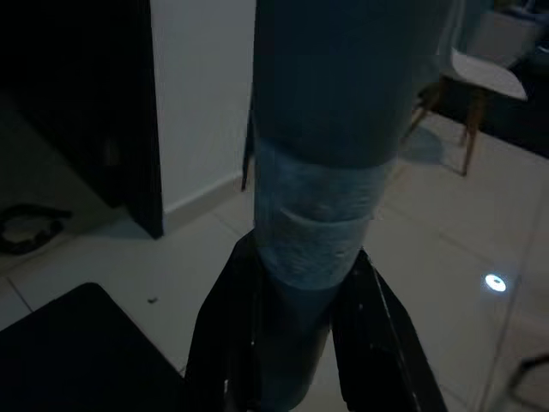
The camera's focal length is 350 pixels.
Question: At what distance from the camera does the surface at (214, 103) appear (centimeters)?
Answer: 91.9 cm

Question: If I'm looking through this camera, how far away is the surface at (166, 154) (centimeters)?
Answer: 88.8 cm

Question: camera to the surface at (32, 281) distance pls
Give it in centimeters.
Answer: 85.4 cm

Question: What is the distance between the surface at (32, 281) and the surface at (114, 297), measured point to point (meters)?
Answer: 0.205 m

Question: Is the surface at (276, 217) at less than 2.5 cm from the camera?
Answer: no

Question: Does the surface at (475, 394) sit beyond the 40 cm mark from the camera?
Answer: yes

